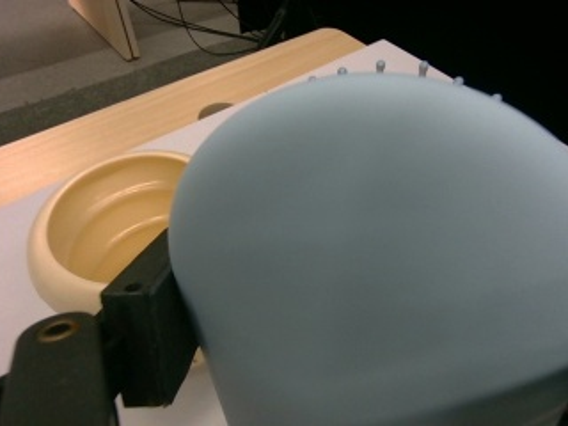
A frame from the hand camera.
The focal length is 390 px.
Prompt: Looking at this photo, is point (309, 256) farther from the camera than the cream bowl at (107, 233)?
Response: No.

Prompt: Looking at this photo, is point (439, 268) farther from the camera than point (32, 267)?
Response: No.

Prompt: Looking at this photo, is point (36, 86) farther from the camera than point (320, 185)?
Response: Yes.

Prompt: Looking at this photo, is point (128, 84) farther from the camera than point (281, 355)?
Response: Yes.

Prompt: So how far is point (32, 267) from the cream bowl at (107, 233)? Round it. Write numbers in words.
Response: Five centimetres.

